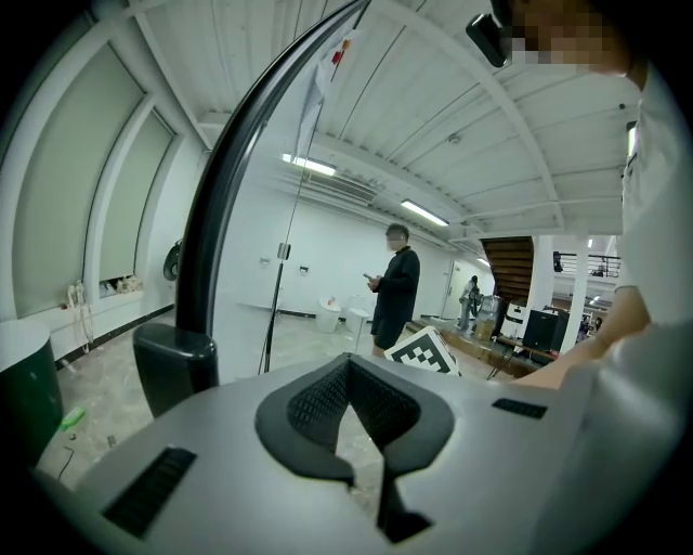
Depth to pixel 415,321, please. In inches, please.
173.9 inches
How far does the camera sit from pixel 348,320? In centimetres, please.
340.5 centimetres
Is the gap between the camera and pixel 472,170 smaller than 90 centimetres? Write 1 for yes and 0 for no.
0
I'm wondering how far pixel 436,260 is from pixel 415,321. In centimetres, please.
195.8 centimetres
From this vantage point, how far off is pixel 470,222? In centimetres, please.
289.3 centimetres
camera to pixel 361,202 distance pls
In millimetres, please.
3259 millimetres
